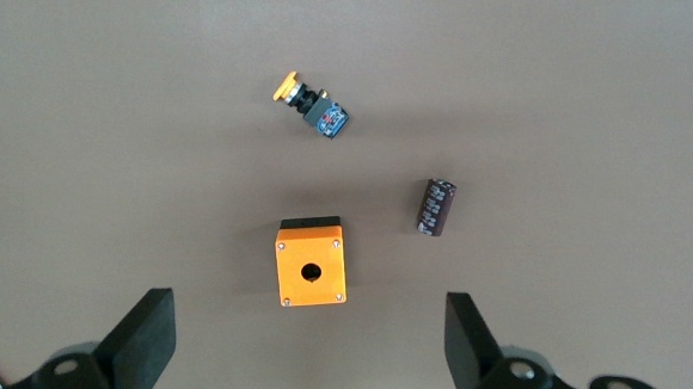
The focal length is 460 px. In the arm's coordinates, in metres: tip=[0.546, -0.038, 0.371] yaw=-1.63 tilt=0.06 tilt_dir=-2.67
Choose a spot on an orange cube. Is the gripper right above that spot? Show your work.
Orange cube: pixel (311, 265)
Where the gripper would land: (322, 134)
Error right in the picture: about -0.015 m
Error up in the picture: about -0.143 m
Picture right, in the arm's axes = (cos(yaw), sin(yaw)) = (cos(-1.63), sin(-1.63)) = (-0.059, -0.998)
Picture up, in the arm's axes = (-sin(yaw), cos(yaw)) = (0.998, -0.059)
Move = error right * picture right + error up * picture up = -0.015 * (-0.059, -0.998) + (-0.143) * (0.998, -0.059) = (-0.142, 0.023) m
Goal = tip + move = (0.546, -0.038) + (-0.142, 0.023) = (0.404, -0.015) m
Distance to move = sqrt((-0.142)^2 + 0.023^2) = 0.144 m
Lined up (within 0.02 m)? 0.144 >= 0.02, so no
